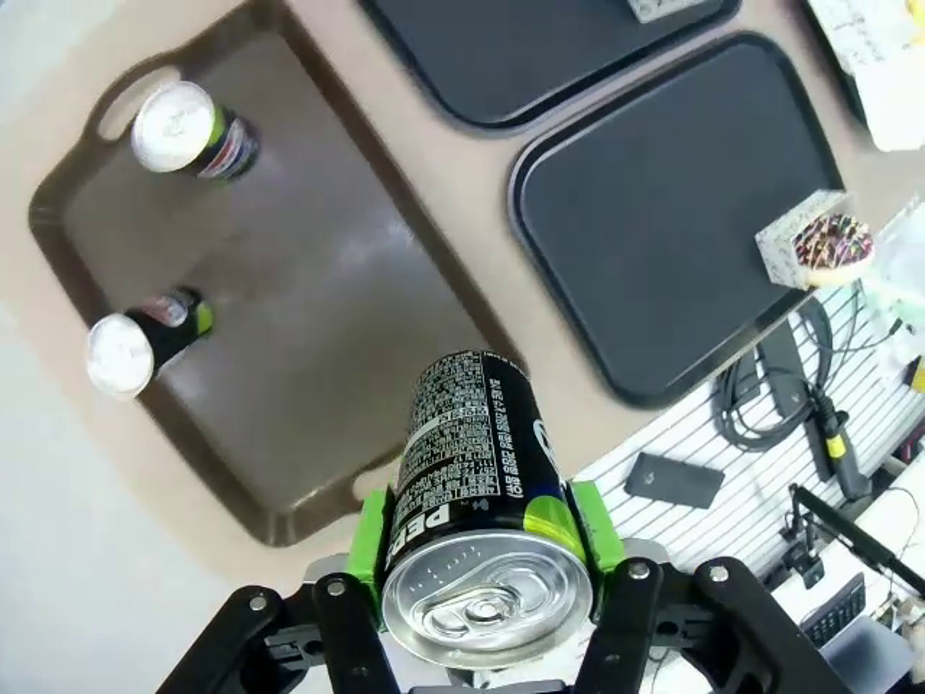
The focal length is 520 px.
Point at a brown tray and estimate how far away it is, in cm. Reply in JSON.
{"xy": [338, 292], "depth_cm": 40.3}
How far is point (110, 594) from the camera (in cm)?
45.8
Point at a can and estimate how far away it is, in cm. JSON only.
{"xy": [486, 589], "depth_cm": 10.7}
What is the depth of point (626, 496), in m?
0.666
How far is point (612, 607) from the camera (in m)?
0.092
